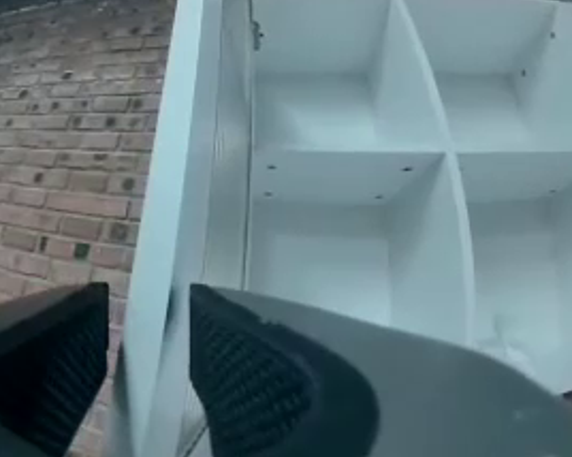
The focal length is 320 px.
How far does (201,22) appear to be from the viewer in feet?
0.39

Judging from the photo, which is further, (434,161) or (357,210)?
(357,210)

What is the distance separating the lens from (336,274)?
0.63m

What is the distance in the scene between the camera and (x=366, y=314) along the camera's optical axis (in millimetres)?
620

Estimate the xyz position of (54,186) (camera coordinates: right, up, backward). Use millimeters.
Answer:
(-571, 78, -670)

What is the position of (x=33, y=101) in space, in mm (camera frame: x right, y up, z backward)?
(-742, 356, -707)

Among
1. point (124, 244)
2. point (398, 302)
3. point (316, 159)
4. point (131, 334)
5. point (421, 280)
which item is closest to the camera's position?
point (131, 334)

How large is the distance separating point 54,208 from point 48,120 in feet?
0.93

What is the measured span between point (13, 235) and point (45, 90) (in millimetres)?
467

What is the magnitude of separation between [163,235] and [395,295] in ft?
1.84

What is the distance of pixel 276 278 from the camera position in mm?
617

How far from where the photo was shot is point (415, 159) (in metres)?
0.45

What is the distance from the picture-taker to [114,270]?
65.5 centimetres

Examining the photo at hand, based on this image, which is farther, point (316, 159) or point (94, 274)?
point (94, 274)

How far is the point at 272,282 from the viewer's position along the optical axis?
61.5 cm

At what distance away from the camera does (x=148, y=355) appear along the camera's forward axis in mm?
108

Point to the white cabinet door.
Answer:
(182, 231)

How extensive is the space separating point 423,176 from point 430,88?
0.13 meters
